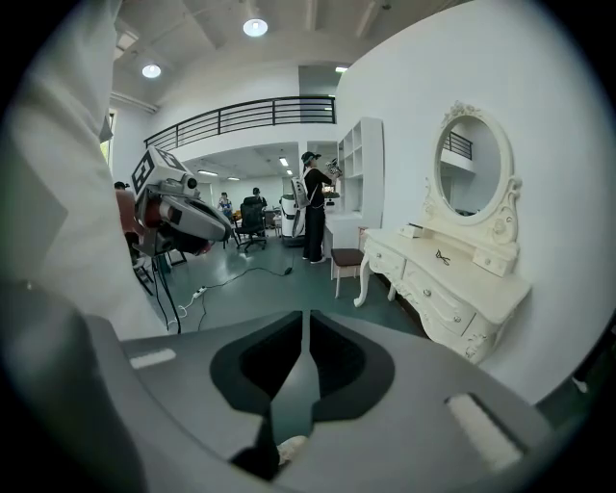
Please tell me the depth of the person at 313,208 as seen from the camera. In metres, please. 2.018 m
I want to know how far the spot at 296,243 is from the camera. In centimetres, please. 294.4 cm
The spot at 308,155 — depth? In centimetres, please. 181.0 cm
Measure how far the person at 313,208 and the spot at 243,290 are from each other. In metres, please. 1.421 m
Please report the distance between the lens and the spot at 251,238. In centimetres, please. 301.7 cm
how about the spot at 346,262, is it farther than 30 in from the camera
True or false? true
